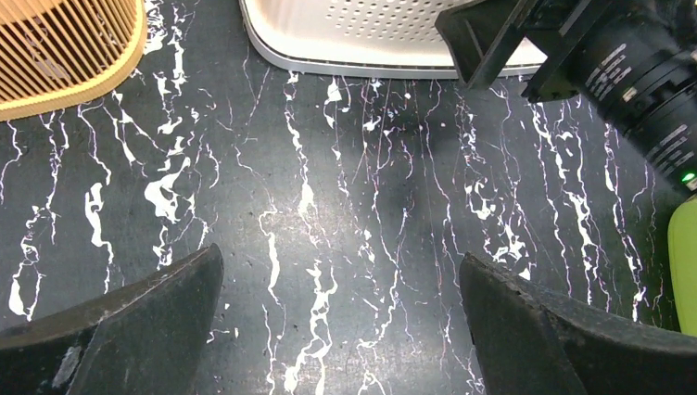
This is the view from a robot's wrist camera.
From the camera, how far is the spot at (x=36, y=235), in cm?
About 31 centimeters.
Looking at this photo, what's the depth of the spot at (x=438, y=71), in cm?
It's roughly 42 centimeters from the lens.
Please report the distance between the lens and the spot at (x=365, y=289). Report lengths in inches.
15 inches from the camera.
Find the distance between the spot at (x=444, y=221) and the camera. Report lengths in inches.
Around 16 inches.
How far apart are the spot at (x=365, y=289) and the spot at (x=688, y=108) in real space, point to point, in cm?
My estimate is 27 centimeters.
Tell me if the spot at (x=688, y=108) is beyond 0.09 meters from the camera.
yes
